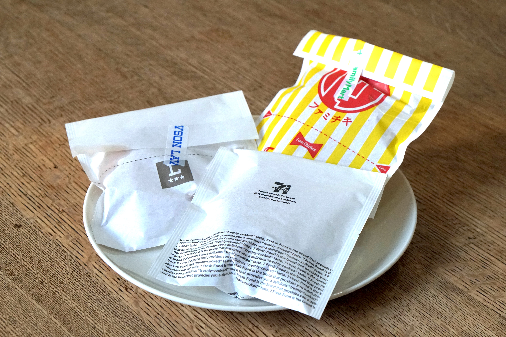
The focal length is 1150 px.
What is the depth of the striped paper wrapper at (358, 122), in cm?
93.2
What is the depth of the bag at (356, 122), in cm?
93.2
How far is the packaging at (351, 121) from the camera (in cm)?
93.2
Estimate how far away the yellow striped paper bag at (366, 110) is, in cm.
93.2
